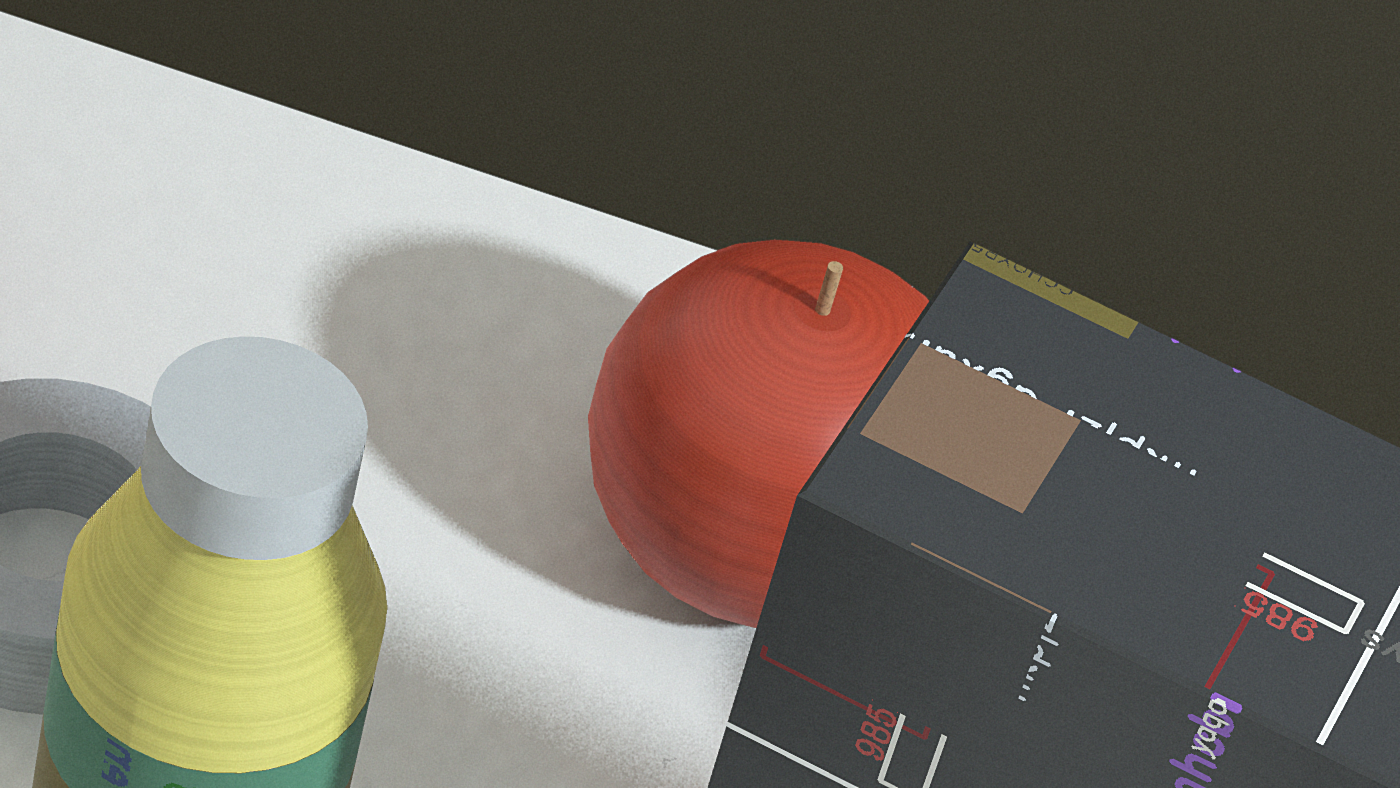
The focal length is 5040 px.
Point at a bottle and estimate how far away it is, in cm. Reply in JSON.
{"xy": [223, 589], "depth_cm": 69.8}
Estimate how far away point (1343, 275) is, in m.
1.218
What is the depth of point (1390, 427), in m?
1.248
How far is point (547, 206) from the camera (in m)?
0.910
